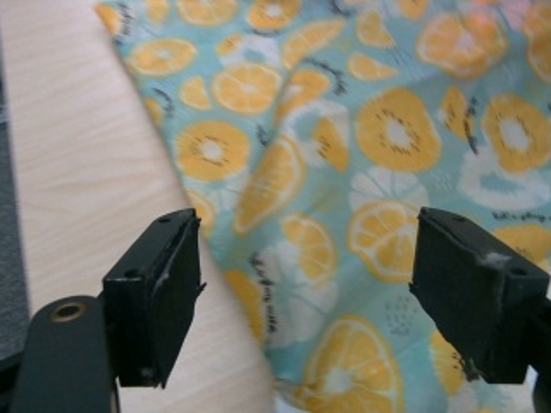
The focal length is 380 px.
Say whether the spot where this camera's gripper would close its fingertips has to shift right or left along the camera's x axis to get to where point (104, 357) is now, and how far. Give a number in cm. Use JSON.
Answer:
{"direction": "left", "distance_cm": 3.6}

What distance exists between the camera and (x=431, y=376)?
17.1 centimetres

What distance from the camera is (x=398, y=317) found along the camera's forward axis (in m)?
0.18

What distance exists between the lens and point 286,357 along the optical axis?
17.3 centimetres

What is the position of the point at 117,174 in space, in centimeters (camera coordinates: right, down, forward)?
(-10.5, -2.1, 24.9)

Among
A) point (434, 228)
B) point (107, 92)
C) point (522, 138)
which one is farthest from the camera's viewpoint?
point (107, 92)

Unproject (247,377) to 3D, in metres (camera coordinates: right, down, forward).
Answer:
(-0.014, 0.084, 0.183)

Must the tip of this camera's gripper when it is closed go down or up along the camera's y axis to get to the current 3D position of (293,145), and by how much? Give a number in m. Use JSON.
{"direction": "up", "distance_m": 0.040}

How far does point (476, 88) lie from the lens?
21.7 cm

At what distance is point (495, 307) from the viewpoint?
71 mm

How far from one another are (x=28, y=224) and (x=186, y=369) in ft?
0.46

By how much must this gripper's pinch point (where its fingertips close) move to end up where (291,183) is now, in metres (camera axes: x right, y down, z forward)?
(-0.002, -0.020, 0.079)

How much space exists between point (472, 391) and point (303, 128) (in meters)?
0.15

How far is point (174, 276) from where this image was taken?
0.263ft

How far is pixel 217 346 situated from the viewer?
0.19 metres

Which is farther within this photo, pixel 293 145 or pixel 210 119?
pixel 210 119

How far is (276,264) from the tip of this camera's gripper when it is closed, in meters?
0.07

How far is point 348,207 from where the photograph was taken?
0.19 metres

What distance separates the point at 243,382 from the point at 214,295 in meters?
0.05

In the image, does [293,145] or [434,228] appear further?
[293,145]

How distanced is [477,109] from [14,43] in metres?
0.37

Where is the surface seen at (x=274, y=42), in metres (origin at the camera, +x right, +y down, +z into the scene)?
(-0.001, -0.126, 0.286)

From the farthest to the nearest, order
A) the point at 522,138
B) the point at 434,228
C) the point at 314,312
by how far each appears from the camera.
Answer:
1. the point at 522,138
2. the point at 314,312
3. the point at 434,228

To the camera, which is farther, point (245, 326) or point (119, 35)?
point (119, 35)

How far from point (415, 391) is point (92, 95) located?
0.29 m

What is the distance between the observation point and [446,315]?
3.41 inches

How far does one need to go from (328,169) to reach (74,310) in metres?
0.15
